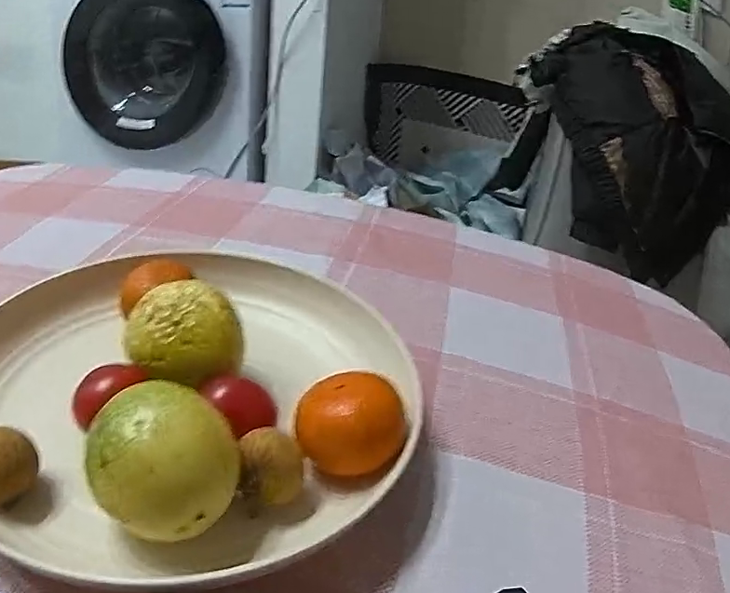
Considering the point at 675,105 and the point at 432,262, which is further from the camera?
the point at 675,105

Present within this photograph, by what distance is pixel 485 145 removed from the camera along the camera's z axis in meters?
1.792

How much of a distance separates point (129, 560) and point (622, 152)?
923mm

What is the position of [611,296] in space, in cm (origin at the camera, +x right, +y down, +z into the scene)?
(17.8, -0.9, 38.9)

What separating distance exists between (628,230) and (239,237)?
29.25 inches

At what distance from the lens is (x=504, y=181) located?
1.485 metres

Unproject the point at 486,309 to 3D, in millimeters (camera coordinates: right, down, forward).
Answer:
(72, 5, 335)

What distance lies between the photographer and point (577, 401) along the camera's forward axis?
0.889 ft

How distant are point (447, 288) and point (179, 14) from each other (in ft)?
4.031

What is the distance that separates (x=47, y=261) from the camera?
0.331m

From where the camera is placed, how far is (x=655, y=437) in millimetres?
259

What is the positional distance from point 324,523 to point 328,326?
0.112 metres

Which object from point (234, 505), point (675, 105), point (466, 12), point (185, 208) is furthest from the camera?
point (466, 12)

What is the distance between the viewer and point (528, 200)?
4.755ft

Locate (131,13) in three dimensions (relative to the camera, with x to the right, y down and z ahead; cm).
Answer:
(-57.5, -82.2, 135.6)

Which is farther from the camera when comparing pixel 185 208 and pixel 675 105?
pixel 675 105

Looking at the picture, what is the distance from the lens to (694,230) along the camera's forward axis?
0.900 m

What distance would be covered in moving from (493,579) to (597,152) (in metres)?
0.849

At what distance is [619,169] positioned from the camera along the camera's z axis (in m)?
0.859

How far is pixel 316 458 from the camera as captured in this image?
18.3cm

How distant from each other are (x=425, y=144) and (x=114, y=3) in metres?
1.033

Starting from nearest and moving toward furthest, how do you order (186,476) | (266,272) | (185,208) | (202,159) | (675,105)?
(186,476) < (266,272) < (185,208) < (675,105) < (202,159)

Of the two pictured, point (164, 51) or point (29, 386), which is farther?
point (164, 51)
